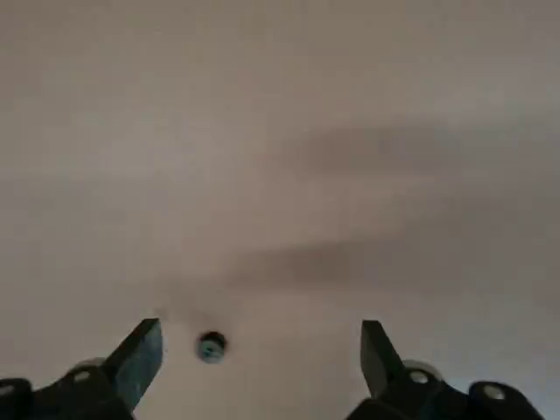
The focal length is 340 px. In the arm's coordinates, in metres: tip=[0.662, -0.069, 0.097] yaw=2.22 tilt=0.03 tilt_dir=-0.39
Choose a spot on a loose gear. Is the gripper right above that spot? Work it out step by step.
Loose gear: pixel (209, 347)
Where the gripper would land: (276, 263)
Error right in the image ≈ -0.051 m
Error up in the image ≈ -0.063 m
Image right, in the arm's axes = (cos(yaw), sin(yaw)) = (cos(2.22), sin(2.22)) = (-0.605, 0.797)
Image up, in the arm's axes = (-sin(yaw), cos(yaw)) = (-0.797, -0.605)
Move = error right · image right + error up · image up = -0.051 · (-0.605, 0.797) + (-0.063) · (-0.797, -0.605) = (0.081, -0.003) m
Goal = tip + move = (0.662, -0.069) + (0.081, -0.003) = (0.743, -0.072) m
Distance to move = √(0.081² + (-0.003)²) = 0.081 m
Lined up (within 0.02 m)? 0.081 ≥ 0.02, so no
